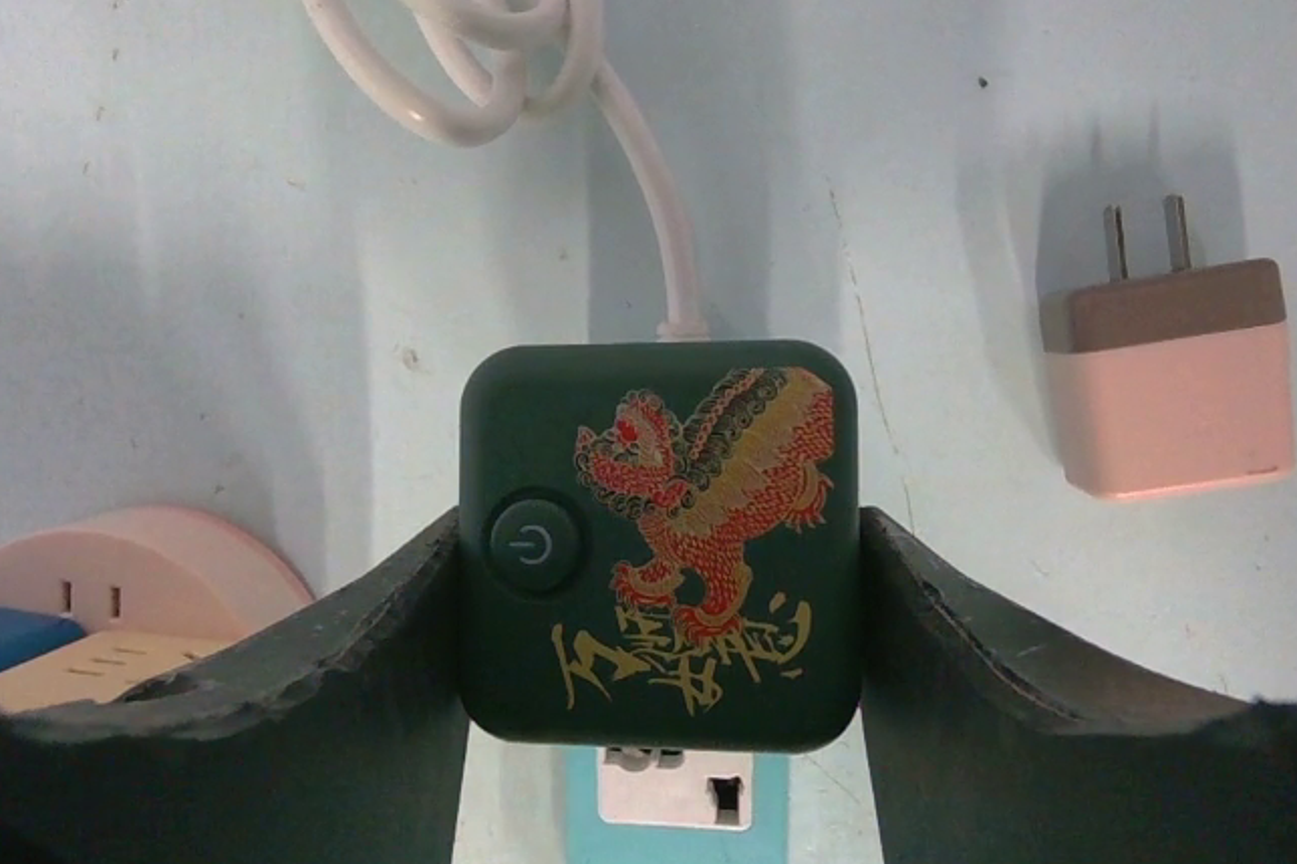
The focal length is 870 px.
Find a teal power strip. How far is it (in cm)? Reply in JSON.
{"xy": [665, 858], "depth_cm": 17.8}
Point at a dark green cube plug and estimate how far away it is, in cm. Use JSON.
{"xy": [659, 528], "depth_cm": 11.6}
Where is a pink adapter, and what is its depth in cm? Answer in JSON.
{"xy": [1169, 377], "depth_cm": 16.3}
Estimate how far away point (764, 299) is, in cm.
19.4
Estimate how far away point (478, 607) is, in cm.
11.9
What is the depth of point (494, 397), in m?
0.12
